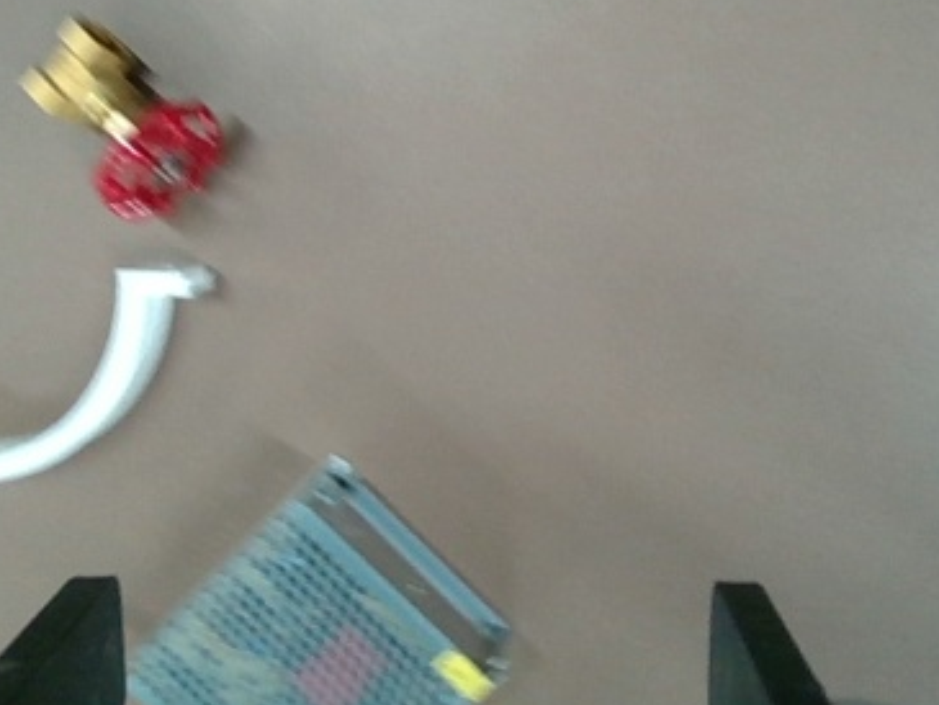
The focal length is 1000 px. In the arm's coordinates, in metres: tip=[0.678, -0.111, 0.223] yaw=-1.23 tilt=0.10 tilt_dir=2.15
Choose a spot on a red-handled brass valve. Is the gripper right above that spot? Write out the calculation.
Red-handled brass valve: pixel (165, 150)
Spot straight below the gripper: (511, 351)
Gap right in the image ≈ -0.119 m
Gap up in the image ≈ 0.080 m
Image right, in the arm's axes = (cos(yaw), sin(yaw)) = (cos(-1.23), sin(-1.23)) = (0.334, -0.942)
Image up, in the arm's axes = (-sin(yaw), cos(yaw)) = (0.942, 0.334)
Move = gap right × image right + gap up × image up = -0.119 × (0.334, -0.942) + 0.080 × (0.942, 0.334) = (0.036, 0.139) m
Target = tip + move = (0.678, -0.111) + (0.036, 0.139) = (0.714, 0.028) m
Length of the move = √(0.036² + 0.139²) = 0.144 m
Lined up (within 0.02 m)? 0.144 ≥ 0.02, so no
